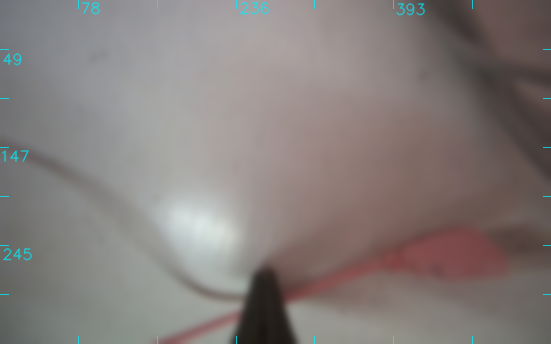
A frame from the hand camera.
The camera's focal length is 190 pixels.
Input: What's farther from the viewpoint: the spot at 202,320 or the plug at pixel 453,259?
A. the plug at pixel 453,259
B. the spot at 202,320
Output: B
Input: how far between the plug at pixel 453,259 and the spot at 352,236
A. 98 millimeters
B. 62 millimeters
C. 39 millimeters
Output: C
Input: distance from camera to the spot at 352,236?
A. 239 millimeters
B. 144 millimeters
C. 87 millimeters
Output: C
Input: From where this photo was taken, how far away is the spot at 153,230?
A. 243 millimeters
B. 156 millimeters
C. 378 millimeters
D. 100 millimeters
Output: D
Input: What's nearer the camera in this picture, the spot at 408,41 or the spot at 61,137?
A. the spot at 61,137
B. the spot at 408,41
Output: B
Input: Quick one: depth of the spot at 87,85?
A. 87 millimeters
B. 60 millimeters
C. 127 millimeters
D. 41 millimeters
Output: A
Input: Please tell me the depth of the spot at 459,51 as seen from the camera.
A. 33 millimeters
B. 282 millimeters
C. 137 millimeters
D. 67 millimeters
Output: D
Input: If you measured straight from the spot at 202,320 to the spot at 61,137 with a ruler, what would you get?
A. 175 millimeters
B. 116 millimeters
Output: B
